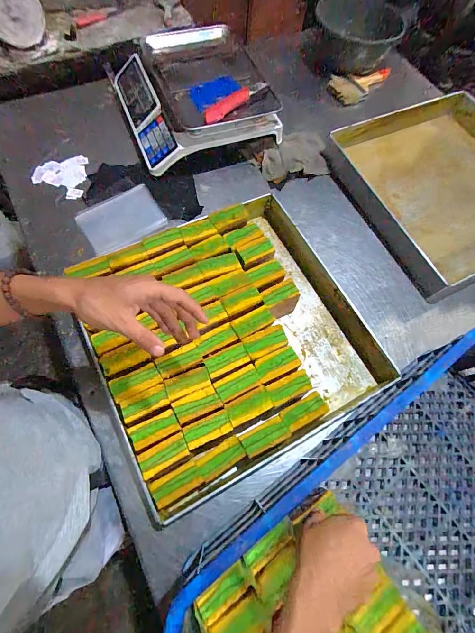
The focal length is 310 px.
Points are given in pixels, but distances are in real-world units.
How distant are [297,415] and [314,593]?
0.225 meters

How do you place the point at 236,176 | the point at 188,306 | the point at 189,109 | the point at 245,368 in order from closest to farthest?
1. the point at 188,306
2. the point at 245,368
3. the point at 189,109
4. the point at 236,176

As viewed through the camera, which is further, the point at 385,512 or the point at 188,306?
the point at 385,512

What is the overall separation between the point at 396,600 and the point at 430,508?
0.163 meters

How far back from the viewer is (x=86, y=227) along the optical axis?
2.267 ft

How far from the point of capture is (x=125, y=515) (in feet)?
1.590

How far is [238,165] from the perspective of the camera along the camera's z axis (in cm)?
75.4

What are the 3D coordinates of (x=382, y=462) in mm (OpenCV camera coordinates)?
(248, 250, 529)

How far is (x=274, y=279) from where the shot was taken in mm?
577

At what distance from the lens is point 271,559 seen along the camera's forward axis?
40.1 cm

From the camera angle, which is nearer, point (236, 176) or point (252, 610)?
point (252, 610)

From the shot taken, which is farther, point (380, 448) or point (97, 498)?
point (380, 448)

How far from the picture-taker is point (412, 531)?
492 mm

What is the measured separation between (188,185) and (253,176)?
162 mm

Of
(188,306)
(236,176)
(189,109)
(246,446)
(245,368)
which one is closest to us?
(188,306)

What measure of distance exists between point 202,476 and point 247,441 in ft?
0.265

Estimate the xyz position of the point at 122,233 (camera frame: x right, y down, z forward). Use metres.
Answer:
(-0.261, -0.188, 0.693)

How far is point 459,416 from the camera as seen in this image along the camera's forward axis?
0.567m

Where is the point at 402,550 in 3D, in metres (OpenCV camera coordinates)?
(0.255, 0.363, 0.481)

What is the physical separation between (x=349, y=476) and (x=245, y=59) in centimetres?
96.5

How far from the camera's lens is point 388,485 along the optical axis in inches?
20.31

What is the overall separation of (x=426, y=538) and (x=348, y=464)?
0.152 metres

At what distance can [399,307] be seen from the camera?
0.652 meters
